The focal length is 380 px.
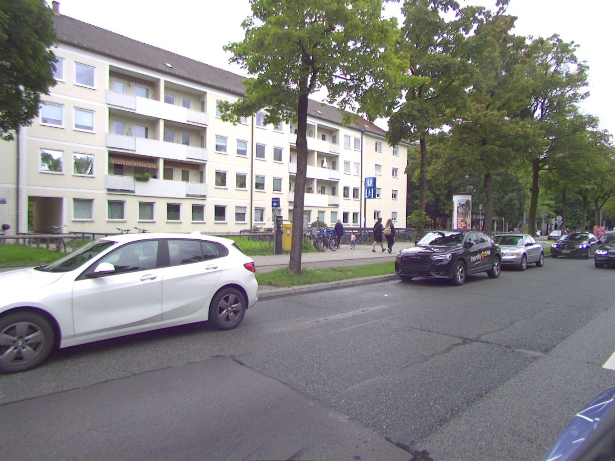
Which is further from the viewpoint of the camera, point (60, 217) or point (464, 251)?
point (60, 217)

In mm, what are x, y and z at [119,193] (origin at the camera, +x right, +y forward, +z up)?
(-13504, 26485, 2545)

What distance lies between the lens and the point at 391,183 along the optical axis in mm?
52236

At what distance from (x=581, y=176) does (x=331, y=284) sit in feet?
76.5

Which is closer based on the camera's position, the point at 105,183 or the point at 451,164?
the point at 451,164

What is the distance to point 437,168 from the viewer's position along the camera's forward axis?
2053 centimetres

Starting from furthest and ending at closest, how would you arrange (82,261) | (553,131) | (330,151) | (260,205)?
(330,151) → (260,205) → (553,131) → (82,261)

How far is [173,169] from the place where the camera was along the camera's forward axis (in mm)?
30875

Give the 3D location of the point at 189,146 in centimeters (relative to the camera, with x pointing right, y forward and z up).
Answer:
(-962, 3032, 653)

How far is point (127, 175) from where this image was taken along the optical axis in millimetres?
26826

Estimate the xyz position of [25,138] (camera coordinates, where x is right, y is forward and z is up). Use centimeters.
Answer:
(-1740, 2237, 544)

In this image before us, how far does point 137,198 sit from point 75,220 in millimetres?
4465

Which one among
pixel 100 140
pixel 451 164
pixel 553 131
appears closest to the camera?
pixel 451 164

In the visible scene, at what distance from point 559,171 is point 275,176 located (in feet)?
74.5

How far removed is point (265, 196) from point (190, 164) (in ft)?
25.7

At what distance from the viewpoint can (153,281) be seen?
16.1ft

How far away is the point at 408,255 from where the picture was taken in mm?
11323

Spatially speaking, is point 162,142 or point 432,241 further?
point 162,142

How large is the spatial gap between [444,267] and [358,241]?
16.4m

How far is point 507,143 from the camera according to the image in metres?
20.5

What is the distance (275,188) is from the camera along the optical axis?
37451 millimetres

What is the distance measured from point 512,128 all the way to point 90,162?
25.3 m

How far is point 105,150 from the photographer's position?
2578 cm
